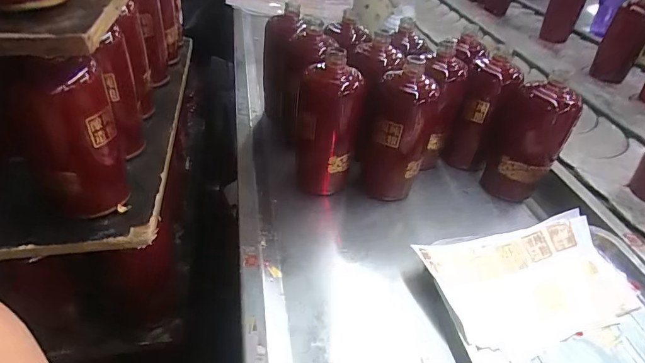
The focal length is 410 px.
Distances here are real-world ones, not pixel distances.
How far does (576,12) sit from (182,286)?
4.096ft

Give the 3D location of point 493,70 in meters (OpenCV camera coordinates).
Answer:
(0.252, -0.163, 0.608)

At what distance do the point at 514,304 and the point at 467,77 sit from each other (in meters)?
0.33

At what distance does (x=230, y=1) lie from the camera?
1.21 metres

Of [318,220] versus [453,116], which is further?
[453,116]

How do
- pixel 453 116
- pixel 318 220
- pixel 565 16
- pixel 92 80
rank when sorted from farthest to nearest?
pixel 565 16 > pixel 453 116 > pixel 318 220 > pixel 92 80

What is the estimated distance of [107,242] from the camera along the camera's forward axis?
428 mm

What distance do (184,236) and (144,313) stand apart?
0.535 feet

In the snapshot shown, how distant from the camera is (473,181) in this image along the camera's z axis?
2.139 ft

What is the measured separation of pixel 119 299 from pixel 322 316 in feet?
1.00

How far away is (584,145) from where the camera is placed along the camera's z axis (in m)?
0.73

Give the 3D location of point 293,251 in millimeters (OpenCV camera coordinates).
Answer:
(-34, 82, 483)

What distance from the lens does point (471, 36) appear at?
0.67 metres

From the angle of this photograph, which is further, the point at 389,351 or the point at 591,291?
the point at 591,291

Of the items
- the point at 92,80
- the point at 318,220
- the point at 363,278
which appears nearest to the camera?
the point at 92,80

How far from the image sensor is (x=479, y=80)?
0.61m

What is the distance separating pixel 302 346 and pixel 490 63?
48.5cm

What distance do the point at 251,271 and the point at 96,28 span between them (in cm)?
27.3

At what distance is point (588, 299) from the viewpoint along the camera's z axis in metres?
0.46

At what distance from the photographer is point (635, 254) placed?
1.648 ft

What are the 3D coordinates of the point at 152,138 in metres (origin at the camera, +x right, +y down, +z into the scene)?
(-0.242, -0.060, 0.585)

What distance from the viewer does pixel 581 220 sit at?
52.1cm

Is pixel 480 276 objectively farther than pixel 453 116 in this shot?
No
